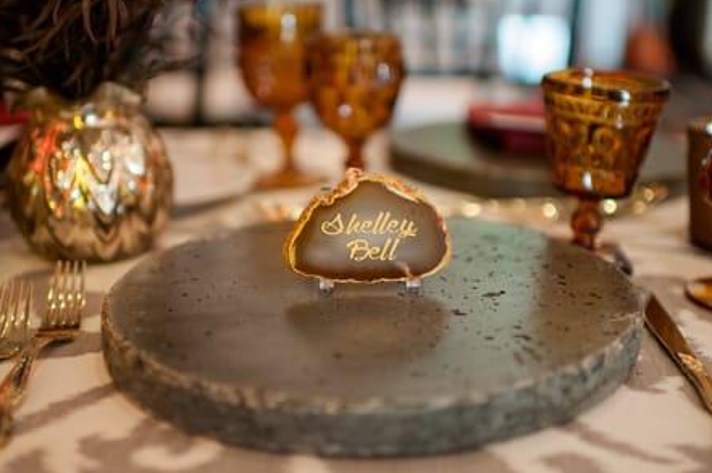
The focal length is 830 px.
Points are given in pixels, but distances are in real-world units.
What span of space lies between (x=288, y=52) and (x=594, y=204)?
50cm

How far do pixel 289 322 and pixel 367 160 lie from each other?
70 cm

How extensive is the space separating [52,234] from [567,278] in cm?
50

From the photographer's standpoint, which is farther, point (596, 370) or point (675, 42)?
point (675, 42)

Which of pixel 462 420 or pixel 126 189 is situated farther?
pixel 126 189

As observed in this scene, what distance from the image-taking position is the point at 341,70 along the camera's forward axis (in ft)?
3.34

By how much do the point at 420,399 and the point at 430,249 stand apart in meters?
0.20

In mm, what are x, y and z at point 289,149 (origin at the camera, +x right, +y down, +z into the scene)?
(-97, -128, 1212)

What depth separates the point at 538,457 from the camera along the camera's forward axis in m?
0.52

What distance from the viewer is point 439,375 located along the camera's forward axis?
0.53m

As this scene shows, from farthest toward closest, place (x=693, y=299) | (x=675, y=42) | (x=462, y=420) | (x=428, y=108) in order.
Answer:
(x=675, y=42)
(x=428, y=108)
(x=693, y=299)
(x=462, y=420)

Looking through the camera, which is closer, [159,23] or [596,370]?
[596,370]

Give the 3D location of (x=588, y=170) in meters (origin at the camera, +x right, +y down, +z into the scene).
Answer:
(0.24, -0.07, 0.84)

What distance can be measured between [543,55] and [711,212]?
2.53 m

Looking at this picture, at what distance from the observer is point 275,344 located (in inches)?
22.7

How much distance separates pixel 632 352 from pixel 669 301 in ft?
0.64

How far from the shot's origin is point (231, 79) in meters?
2.48

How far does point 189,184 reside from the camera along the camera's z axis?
1.11 m

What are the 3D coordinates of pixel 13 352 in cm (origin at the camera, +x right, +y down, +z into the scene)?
(-27, 9, 64)

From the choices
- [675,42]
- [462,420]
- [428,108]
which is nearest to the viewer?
[462,420]

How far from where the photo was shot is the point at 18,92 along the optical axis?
837 mm

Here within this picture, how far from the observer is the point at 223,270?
2.35 feet

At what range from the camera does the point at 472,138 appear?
4.15 feet
